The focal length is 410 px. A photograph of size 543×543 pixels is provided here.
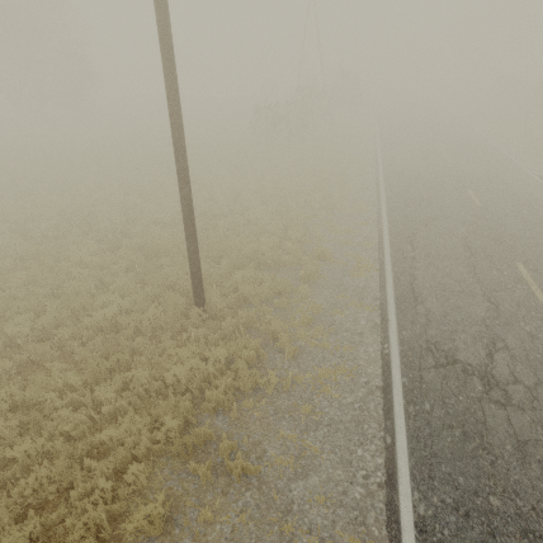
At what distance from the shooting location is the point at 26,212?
1621 centimetres

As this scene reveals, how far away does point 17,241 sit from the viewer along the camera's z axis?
46.8 feet

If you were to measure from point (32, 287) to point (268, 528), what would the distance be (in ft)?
30.9

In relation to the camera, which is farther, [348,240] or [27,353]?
[348,240]

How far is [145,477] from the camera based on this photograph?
19.5ft

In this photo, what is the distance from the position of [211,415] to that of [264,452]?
1306 mm

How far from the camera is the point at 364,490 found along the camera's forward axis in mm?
5954

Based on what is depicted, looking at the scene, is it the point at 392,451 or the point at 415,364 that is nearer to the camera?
the point at 392,451

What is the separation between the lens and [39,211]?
17.0m

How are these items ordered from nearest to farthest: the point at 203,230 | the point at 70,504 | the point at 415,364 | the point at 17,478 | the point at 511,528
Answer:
the point at 511,528
the point at 70,504
the point at 17,478
the point at 415,364
the point at 203,230

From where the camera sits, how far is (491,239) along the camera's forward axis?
13.8m

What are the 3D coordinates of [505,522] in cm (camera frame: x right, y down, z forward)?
(318, 342, 534)

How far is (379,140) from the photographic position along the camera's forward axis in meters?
29.7

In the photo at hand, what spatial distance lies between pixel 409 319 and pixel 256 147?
19503 millimetres

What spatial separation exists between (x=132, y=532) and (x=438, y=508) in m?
4.29

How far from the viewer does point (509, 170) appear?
71.5 feet

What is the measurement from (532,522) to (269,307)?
6.86m

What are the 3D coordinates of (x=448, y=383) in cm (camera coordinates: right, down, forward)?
(340, 219, 779)

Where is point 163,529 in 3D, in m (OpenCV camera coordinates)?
(-1.55, 3.70, 5.39)

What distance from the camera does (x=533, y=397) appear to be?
24.3ft

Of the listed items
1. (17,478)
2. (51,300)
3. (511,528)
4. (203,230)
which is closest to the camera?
(511,528)

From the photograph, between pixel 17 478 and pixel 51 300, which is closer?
pixel 17 478

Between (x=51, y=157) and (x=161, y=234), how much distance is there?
15.9m
